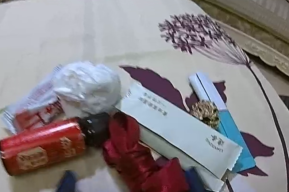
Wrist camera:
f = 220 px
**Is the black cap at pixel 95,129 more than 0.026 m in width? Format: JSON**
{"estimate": false}

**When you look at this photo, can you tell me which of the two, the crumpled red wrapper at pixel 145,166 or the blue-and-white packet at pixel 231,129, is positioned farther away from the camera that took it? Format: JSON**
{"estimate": "blue-and-white packet"}

